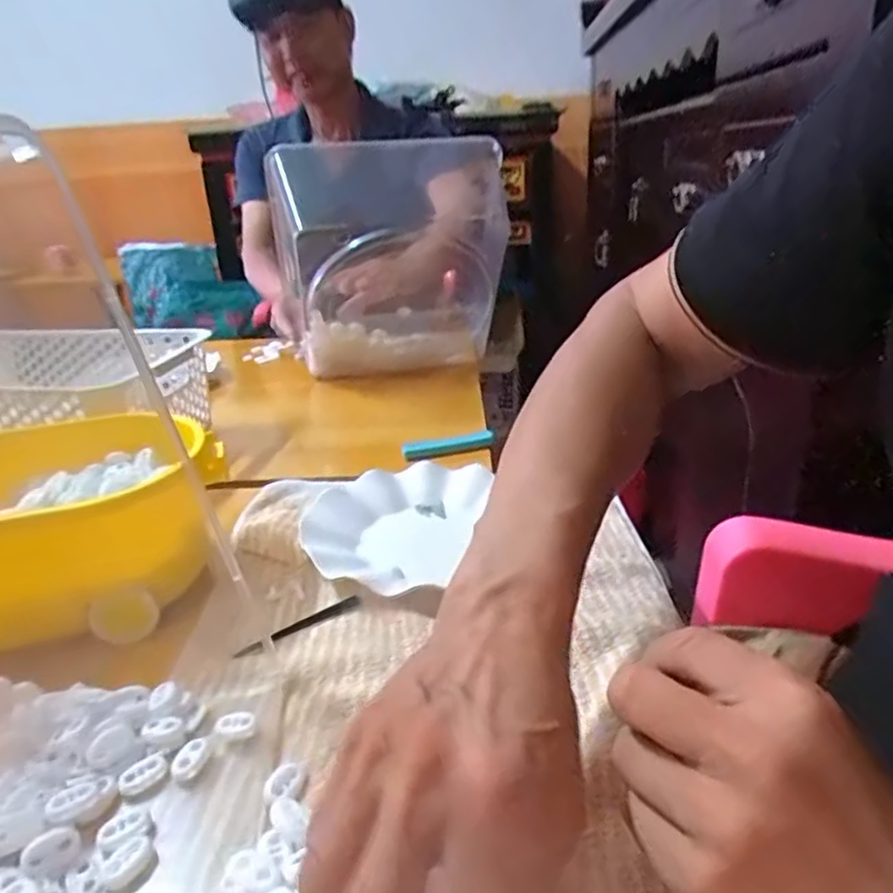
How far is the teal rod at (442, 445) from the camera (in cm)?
69.8
